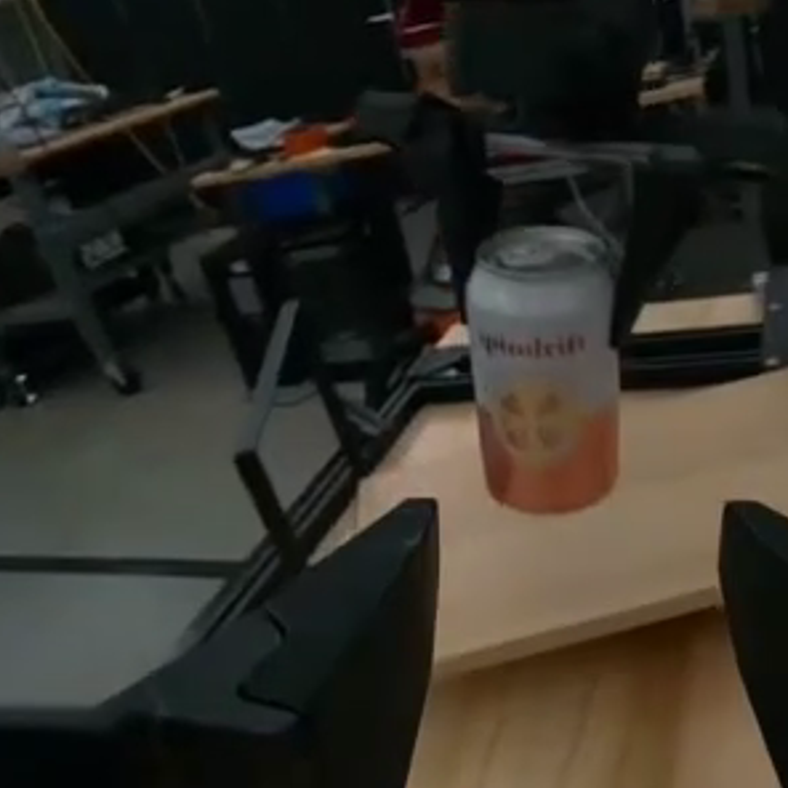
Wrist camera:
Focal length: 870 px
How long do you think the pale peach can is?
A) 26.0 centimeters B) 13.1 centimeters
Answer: B) 13.1 centimeters
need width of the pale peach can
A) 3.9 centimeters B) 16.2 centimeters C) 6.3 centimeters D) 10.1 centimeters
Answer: C) 6.3 centimeters
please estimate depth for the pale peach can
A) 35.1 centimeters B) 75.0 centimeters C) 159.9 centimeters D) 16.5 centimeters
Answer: A) 35.1 centimeters
